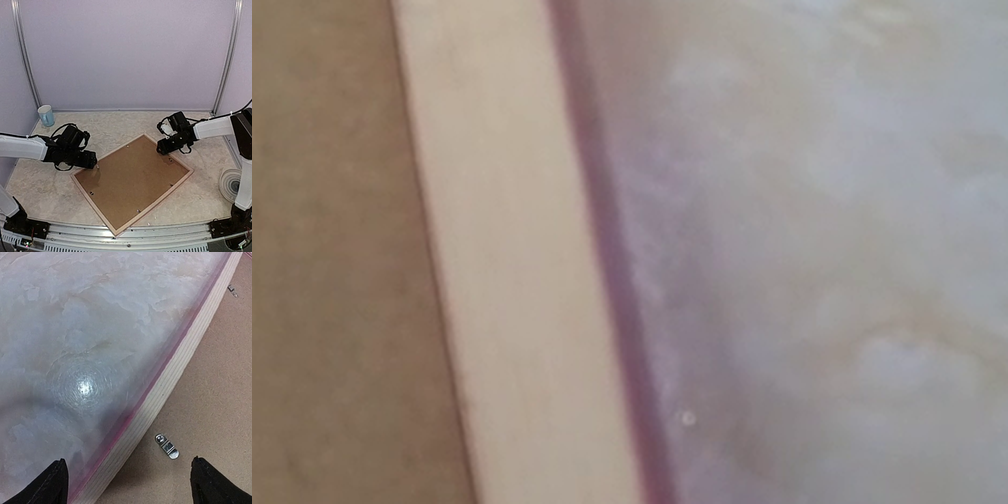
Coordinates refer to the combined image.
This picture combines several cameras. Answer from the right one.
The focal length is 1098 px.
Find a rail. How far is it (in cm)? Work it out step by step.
Position in the image: (513, 432)
Edges: (464, 423), (624, 392)
Apparent size = √((624 - 464)² + (423 - 392)²) = 163 px
True size ≈ 1.6 cm
Distance from the camera = focal length × true size / apparent size = 1098 × 1.6 / 163 = 10.8 cm
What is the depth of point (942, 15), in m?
0.116
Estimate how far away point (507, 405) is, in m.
0.109
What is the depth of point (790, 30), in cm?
11.7
